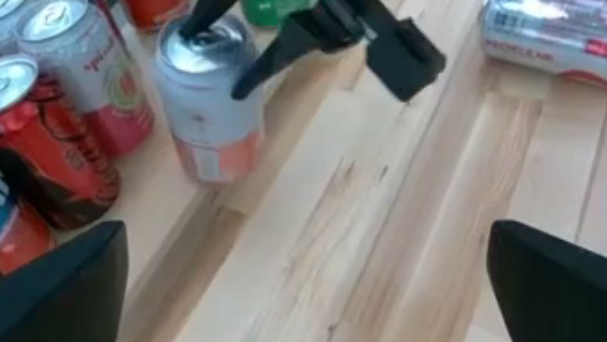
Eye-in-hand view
fingertips to the silver can at (580, 35), forward component along the tool axis only? Roughly 34.2 cm.
What about the green aluminium can at (267, 4), within 30 cm of the jaw tips? No.
If the gripper were to line up with the silver can at (580, 35), would it shift left or right? Right.
